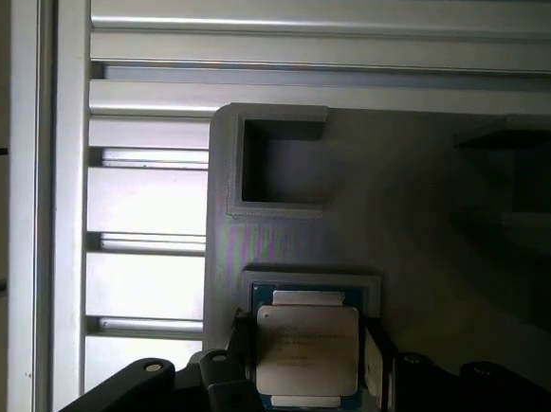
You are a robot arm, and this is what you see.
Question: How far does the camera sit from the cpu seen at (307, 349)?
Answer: 6.0 inches

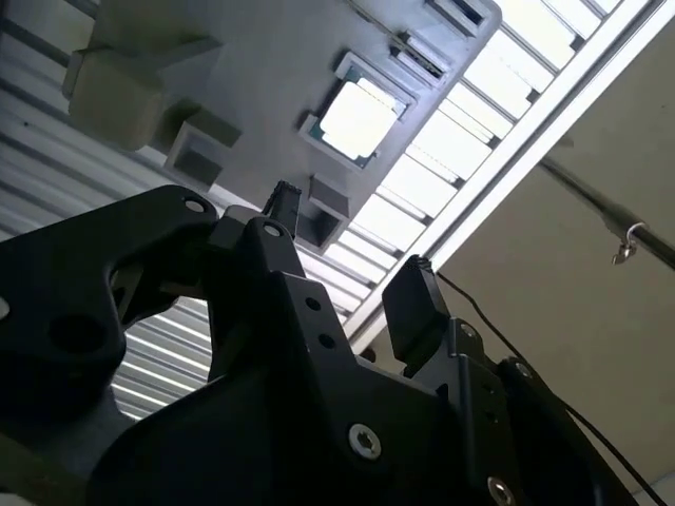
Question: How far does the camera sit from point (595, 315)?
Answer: 56.9 inches

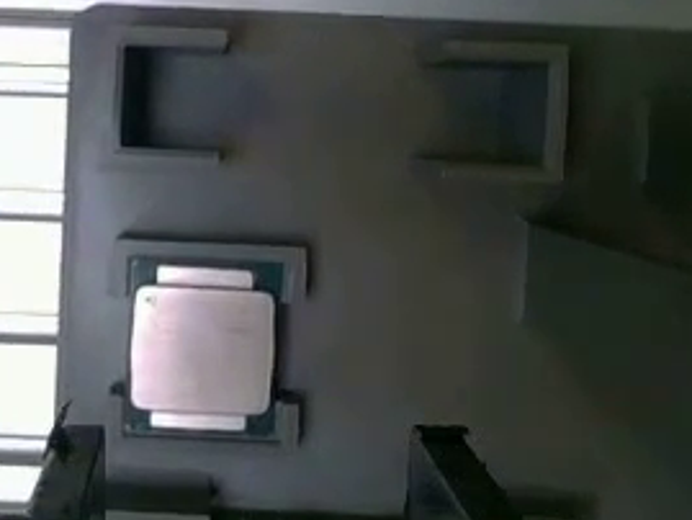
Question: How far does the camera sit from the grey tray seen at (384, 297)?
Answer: 12.8 inches

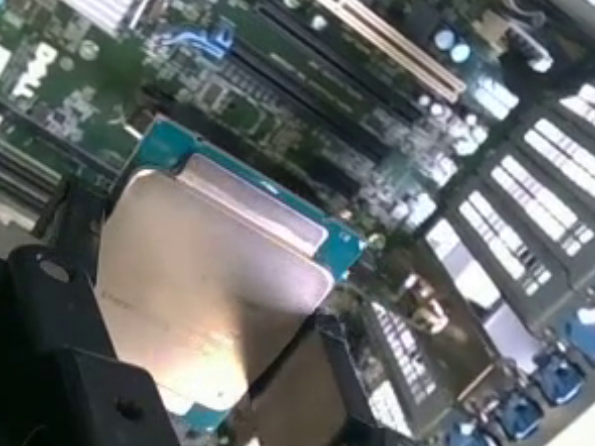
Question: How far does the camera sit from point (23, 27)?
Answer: 13.2 inches

